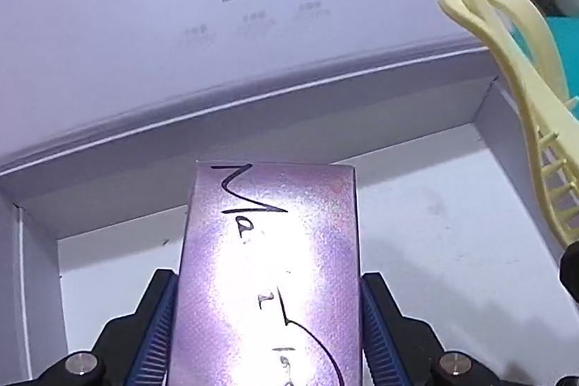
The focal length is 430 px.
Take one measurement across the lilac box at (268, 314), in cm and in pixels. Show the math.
Actual size ≈ 4.8 cm
Endpoints: (176, 312), (360, 317)
Size in pixels = √((360 − 176)² + (317 − 312)²) = 184 px
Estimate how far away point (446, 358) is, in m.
0.077
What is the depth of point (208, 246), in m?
0.117
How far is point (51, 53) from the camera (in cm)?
13.5
